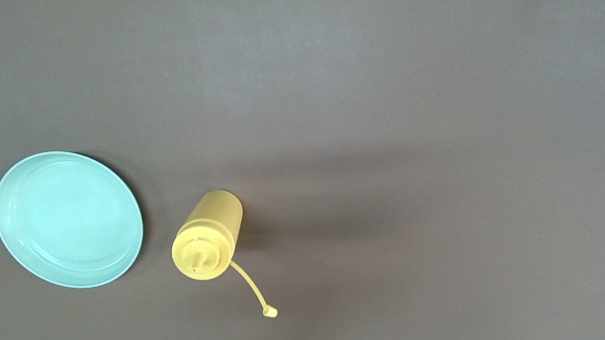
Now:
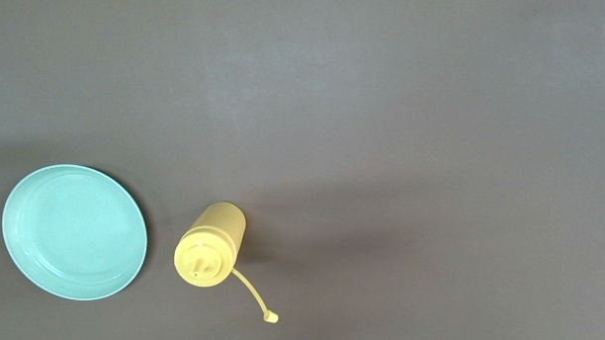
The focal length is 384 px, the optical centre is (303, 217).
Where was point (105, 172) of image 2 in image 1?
[98, 159]
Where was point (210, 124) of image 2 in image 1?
[205, 110]
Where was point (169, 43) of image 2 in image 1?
[162, 25]
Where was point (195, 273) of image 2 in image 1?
[193, 268]
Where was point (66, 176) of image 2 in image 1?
[58, 163]
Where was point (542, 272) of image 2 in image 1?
[537, 260]
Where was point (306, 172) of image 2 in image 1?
[305, 160]
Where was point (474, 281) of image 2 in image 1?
[469, 269]
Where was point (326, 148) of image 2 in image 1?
[325, 136]
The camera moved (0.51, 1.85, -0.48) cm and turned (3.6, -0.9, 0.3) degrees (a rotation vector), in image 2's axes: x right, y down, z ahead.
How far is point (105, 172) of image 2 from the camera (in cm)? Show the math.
In image 1: (98, 159)
Lens distortion: small
Without the rotation = (98, 159) rotated by (-3.6, 0.9, -0.3) degrees = (107, 185)
Disparity in y = 185 − 172 = 13 px
Pixels from centre = 185 − 217 = -32 px
Depth = (focal length × move down − pixels from centre × move ahead) / disparity = (384 × 1.85 − (-32) × (-0.48)) / 13 = (710.4 − 15.36) / 13 = 695.04 / 13 = 53.5 cm
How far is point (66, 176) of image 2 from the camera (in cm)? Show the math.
In image 1: (58, 163)
Lens distortion: small
Without the rotation = (58, 163) rotated by (-3.6, 0.9, -0.3) degrees = (68, 189)
Disparity in y = 189 − 176 = 13 px
Pixels from centre = 189 − 217 = -28 px
Depth = (focal length × move down − pixels from centre × move ahead) / disparity = (384 × 1.85 − (-28) × (-0.48)) / 13 = (710.4 − 13.44) / 13 = 696.96 / 13 = 53.6 cm
